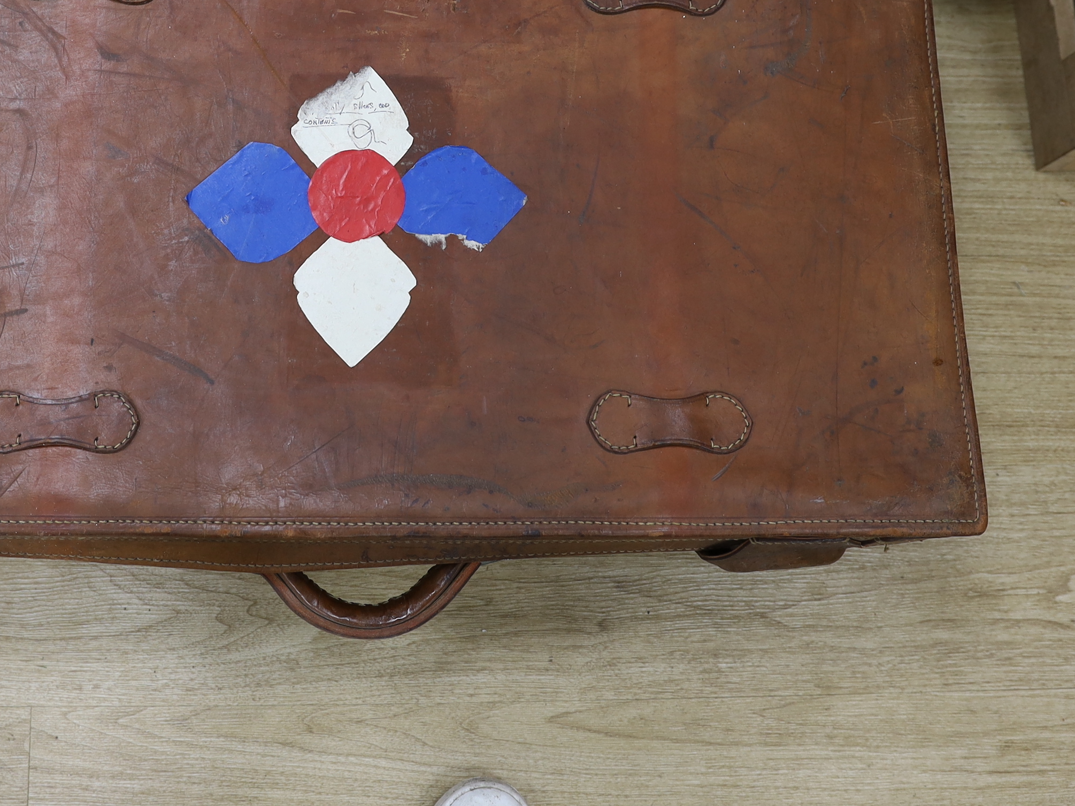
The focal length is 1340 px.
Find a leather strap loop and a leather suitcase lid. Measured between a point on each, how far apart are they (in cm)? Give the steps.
Leather strap loop: pixel (378, 614), depth ≈ 86.3 cm
Leather suitcase lid: pixel (506, 358), depth ≈ 78.8 cm
Offset in the image plane ≈ 18.8 cm
Depth offset = 86.3 - 78.8 = 7.5 cm
Straight-line distance = √(offset in the image plane² + depth offset²) = √(18.8² + 7.5²) = 20.2 cm
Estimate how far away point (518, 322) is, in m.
0.793
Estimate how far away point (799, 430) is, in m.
0.792
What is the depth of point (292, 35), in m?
0.820
